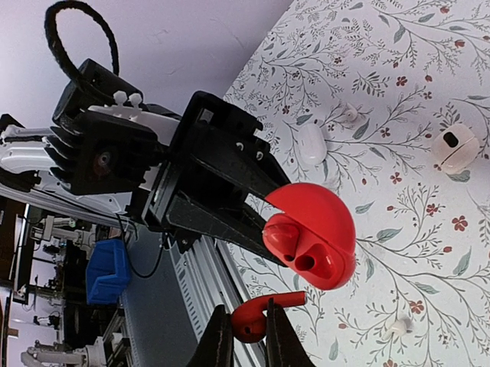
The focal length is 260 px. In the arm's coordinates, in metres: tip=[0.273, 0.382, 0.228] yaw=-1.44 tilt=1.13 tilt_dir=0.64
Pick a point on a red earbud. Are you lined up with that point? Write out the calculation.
Red earbud: at (249, 321)
Spot straight below the gripper: (249, 315)
Error right in the picture ~ 0.008 m
Error up in the picture ~ -0.002 m
Picture right, in the arm's axes = (cos(yaw), sin(yaw)) = (cos(-1.44), sin(-1.44)) = (0.130, -0.991)
Picture up, in the arm's axes = (-sin(yaw), cos(yaw)) = (0.991, 0.130)
Move = error right * picture right + error up * picture up = 0.008 * (0.130, -0.991) + (-0.002) * (0.991, 0.130) = (-0.001, -0.008) m
Goal = tip + move = (0.273, 0.382) + (-0.001, -0.008) = (0.272, 0.374) m
Distance to move = sqrt((-0.001)**2 + (-0.008)**2) = 0.008 m
Lined up (within 0.02 m)? 0.008 < 0.02, so yes
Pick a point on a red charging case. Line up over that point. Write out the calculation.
Red charging case: at (315, 209)
Spot straight below the gripper: (249, 315)
Error right in the picture ~ 0.029 m
Error up in the picture ~ 0.039 m
Picture right, in the arm's axes = (cos(yaw), sin(yaw)) = (cos(-1.44), sin(-1.44)) = (0.130, -0.991)
Picture up, in the arm's axes = (-sin(yaw), cos(yaw)) = (0.991, 0.130)
Move = error right * picture right + error up * picture up = 0.029 * (0.130, -0.991) + 0.039 * (0.991, 0.130) = (0.042, -0.024) m
Goal = tip + move = (0.273, 0.382) + (0.042, -0.024) = (0.315, 0.358) m
Distance to move = sqrt(0.042**2 + (-0.024)**2) = 0.048 m
Lined up before the move (within 0.02 m)? 0.048 >= 0.02, so no
